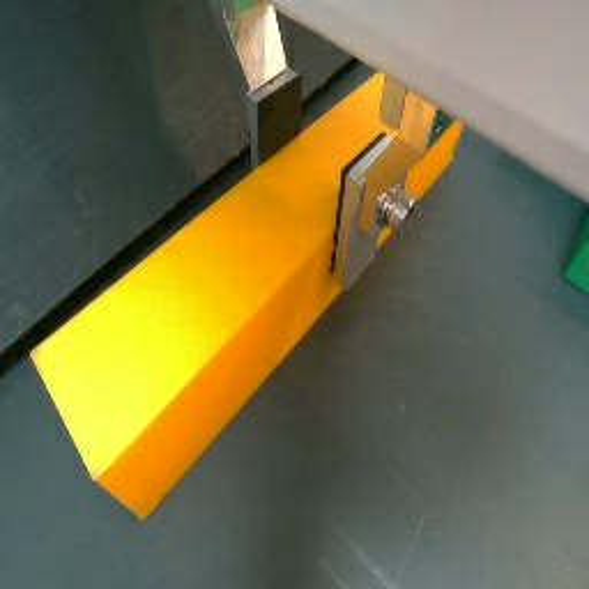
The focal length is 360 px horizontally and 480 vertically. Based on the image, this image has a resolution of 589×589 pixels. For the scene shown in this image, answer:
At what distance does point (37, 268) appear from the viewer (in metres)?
0.139

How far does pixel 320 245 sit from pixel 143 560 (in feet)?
0.302

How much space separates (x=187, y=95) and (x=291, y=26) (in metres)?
0.078

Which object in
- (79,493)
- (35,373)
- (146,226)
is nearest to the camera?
(79,493)

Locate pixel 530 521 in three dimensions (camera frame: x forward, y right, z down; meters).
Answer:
(0.114, 0.078, 0.054)

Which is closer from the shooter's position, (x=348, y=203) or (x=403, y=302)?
(x=348, y=203)

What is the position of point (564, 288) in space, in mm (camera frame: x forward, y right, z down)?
(158, 123, -3)

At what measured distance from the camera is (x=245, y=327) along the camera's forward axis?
0.348ft

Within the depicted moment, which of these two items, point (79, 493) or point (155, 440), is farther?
point (79, 493)

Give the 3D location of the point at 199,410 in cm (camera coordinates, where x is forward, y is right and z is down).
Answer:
(10.7, -2.6, 2.5)

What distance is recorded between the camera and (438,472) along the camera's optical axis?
4.77 inches

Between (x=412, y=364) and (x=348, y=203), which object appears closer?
(x=348, y=203)

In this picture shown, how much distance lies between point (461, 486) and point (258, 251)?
0.089 m

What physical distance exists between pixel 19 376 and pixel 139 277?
0.070m

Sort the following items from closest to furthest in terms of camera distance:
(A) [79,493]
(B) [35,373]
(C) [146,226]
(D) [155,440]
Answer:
(D) [155,440]
(A) [79,493]
(B) [35,373]
(C) [146,226]

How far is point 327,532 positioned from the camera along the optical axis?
0.112 metres

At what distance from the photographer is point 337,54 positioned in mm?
232

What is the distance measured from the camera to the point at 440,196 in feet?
0.612

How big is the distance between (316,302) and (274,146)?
49 millimetres

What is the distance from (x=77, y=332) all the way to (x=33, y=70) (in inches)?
3.62

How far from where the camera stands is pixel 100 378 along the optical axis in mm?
94

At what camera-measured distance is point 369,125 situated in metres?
0.153

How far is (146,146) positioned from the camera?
0.162 metres
